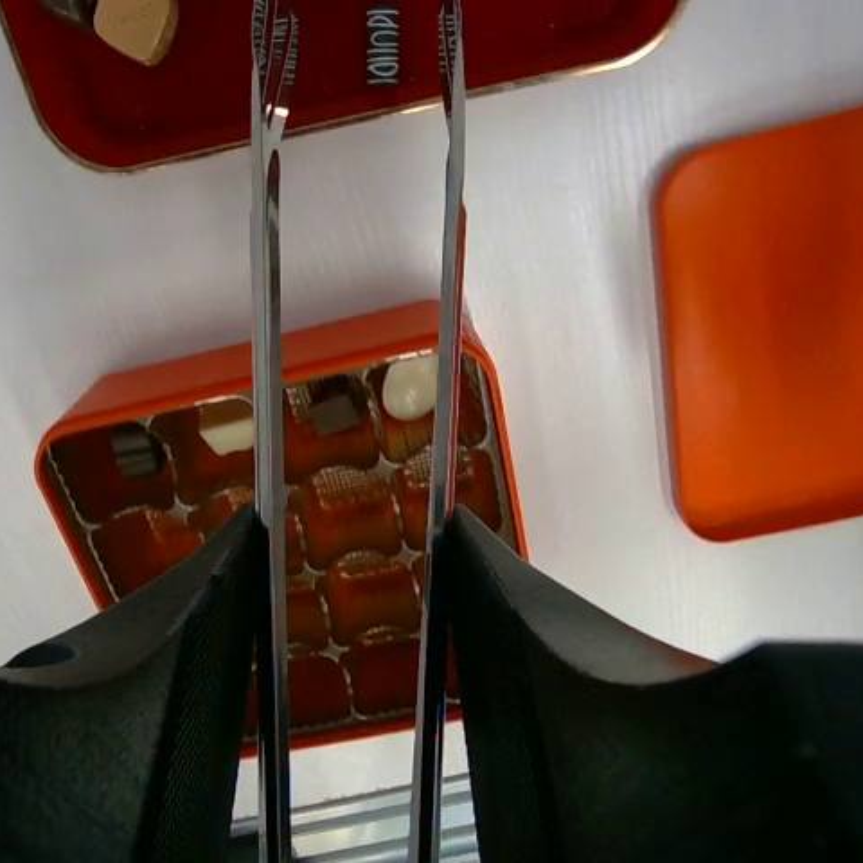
How far should I advance the hand so its fingertips are level with the red tray near (121, 115)? (Unit: m) Return JSON.
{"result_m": 0.190}

Is 0.2 m more than the distance from the fingertips to the cream-white round candy near (409, 385)? Return JSON.
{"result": true}

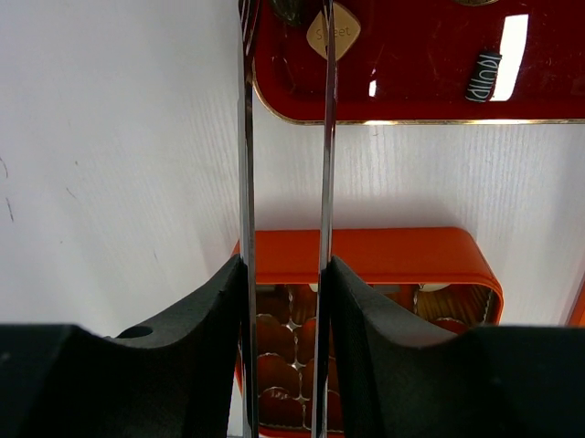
How far should I advance the hand so its fingertips are level with the red tray near (419, 49)? (Unit: m) Return JSON.
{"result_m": 0.119}

